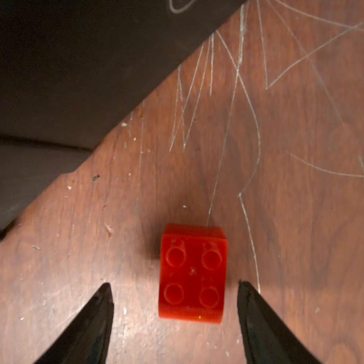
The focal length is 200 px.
Question: I need the approach-axis distance from the fingertips to the small red lego brick at pixel [192, 274].
Answer: 6 mm

Question: Horizontal and vertical move so the jaws point at the small red lego brick at pixel [192, 274]?
Answer: right 6 mm, up 6 mm

